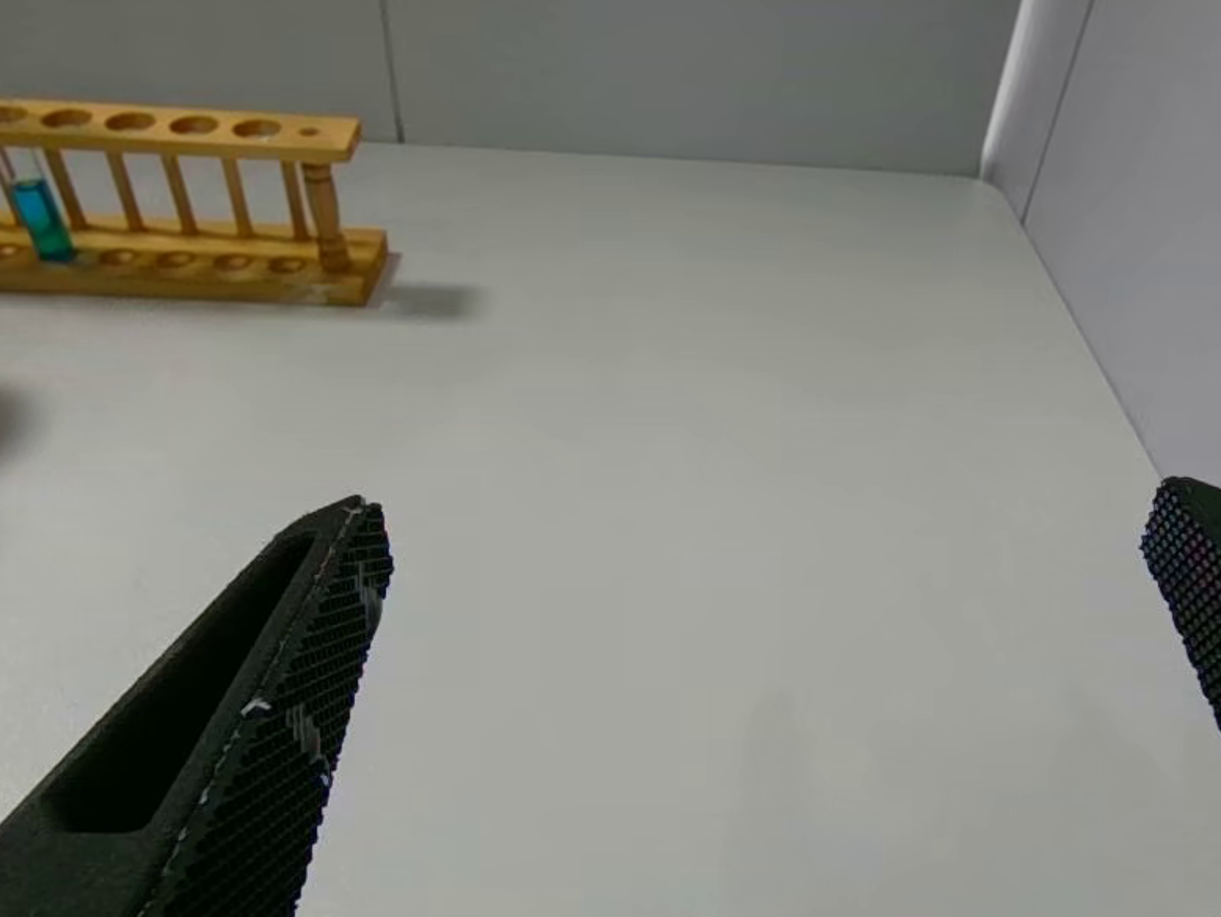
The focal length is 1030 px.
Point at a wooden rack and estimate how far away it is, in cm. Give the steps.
Position in the image: (168, 256)
Edge pixels: (24, 291), (36, 101)
Size in the image = sqrt((36 - 24)^2 + (291 - 101)^2) = 190 px
True size ≈ 9.4 cm
Distance from the camera = focal length * true size / size in the image = 1030 * 9.4 / 190 = 51.0 cm
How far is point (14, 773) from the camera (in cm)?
32.3
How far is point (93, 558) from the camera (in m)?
0.395
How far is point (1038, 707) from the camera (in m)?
0.371
